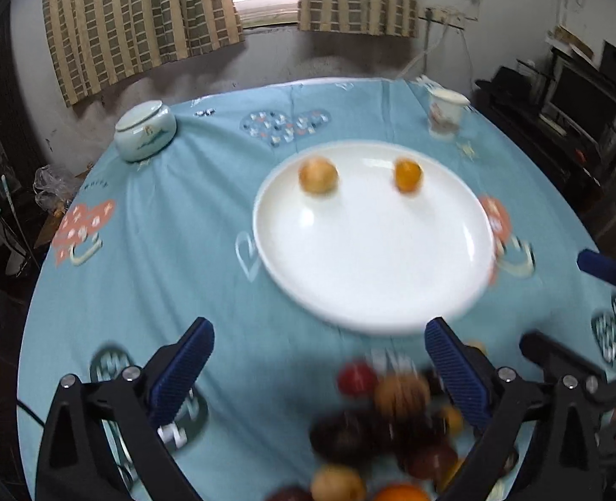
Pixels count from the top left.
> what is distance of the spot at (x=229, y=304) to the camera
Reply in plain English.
The estimated depth of the spot at (x=229, y=304) from the camera is 23.9 cm.
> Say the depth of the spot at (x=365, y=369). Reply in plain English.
From the lens, the spot at (x=365, y=369) is about 17.8 cm away.
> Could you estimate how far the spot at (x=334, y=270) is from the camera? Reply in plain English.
From where the picture was taken, the spot at (x=334, y=270) is about 25.1 cm away.
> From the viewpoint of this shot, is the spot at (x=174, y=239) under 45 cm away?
yep
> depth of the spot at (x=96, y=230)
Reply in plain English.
The spot at (x=96, y=230) sits 30.9 cm from the camera.
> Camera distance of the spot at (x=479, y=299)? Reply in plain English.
The spot at (x=479, y=299) lies at roughly 22.2 cm from the camera.
